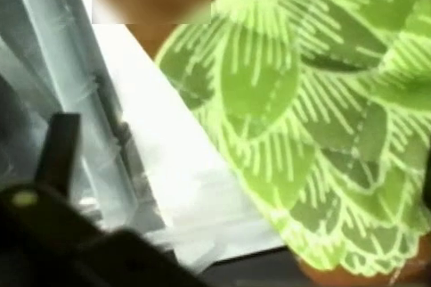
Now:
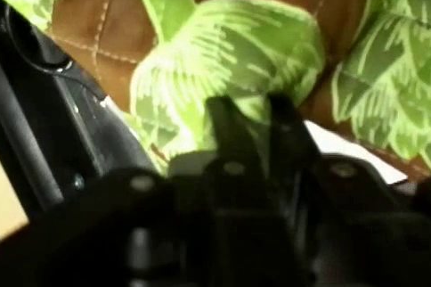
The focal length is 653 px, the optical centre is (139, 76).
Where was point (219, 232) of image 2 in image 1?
on the gripper
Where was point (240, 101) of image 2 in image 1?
moved
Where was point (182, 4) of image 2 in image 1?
moved
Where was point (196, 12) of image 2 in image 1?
moved
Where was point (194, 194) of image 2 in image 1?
on the gripper
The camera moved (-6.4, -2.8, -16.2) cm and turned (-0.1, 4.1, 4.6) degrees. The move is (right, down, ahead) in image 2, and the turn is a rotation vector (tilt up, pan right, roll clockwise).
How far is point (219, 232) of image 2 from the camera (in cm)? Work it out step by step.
Match in image 1: it moves with the camera, so can't triangulate
Depth by eye ≈ 10.0 cm
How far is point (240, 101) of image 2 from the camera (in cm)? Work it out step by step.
Match in image 1: it moved, so can't triangulate
Depth by eye ≈ 16.8 cm
